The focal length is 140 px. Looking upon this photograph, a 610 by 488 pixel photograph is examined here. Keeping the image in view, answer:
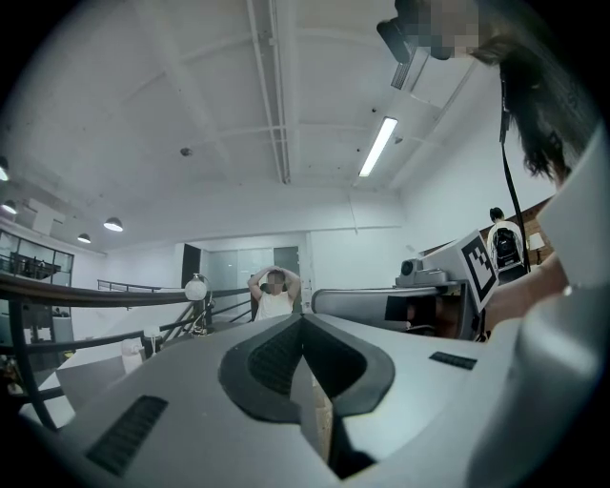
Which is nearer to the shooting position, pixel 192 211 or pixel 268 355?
pixel 268 355

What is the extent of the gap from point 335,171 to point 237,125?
226.1 cm

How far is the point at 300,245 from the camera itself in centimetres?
507.0

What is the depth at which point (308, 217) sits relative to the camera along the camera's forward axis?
3.274m

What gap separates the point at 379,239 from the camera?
10.675ft

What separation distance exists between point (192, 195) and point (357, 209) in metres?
4.314

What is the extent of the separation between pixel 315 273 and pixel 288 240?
2.236 m

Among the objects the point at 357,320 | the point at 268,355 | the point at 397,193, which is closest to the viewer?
the point at 268,355

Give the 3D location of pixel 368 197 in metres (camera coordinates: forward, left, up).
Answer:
(3.449, -1.713, 1.195)

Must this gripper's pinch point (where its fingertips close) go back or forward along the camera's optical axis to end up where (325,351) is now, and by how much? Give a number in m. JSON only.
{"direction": "back", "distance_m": 0.032}

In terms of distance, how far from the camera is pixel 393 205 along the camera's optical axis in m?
3.433

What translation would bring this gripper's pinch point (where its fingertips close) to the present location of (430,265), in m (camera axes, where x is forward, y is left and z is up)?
(0.013, -0.129, 0.030)

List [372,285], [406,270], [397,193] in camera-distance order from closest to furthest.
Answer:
[406,270] < [372,285] < [397,193]

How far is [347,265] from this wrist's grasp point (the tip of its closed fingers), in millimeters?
3204

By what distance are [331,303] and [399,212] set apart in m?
4.299

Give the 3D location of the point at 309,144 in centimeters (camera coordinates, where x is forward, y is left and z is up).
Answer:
(237.7, -12.9, 186.2)

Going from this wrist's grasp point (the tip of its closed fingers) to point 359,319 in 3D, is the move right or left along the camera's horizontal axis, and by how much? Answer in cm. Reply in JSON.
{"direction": "right", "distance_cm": 3.3}

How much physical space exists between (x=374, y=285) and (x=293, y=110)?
144.24 inches

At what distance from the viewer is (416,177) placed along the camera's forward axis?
2.778 meters

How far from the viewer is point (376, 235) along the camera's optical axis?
3.271m

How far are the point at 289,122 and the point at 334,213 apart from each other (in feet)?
6.951

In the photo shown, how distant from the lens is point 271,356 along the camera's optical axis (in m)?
0.071

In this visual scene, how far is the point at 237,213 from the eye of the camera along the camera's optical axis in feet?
10.507

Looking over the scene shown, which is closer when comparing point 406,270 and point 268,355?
point 268,355

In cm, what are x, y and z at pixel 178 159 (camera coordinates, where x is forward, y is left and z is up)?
(218.3, 257.4, 175.4)

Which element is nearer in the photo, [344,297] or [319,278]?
[344,297]

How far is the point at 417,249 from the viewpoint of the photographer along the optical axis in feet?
9.876
